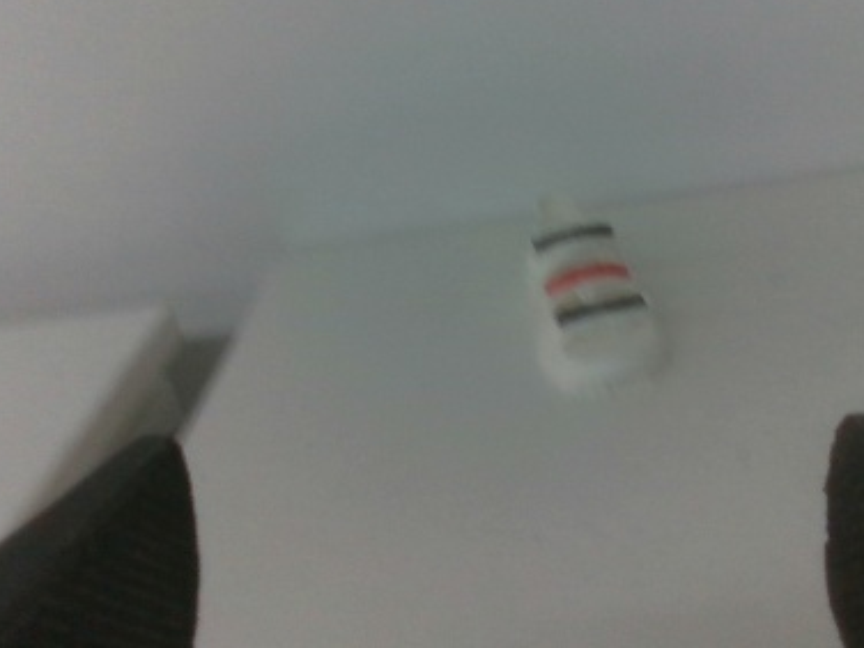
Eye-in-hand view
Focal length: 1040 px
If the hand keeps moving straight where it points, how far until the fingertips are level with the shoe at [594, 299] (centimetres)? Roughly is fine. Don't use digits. thirty-three centimetres
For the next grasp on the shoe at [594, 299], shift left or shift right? right
